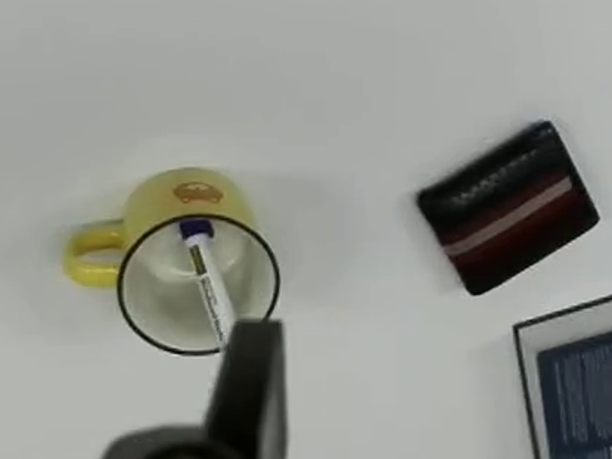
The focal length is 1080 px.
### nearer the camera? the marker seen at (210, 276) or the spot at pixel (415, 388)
The marker seen at (210, 276)

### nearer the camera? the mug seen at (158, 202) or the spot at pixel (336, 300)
The mug seen at (158, 202)

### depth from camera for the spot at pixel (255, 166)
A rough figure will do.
About 71 cm

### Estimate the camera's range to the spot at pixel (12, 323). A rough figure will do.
About 73 cm

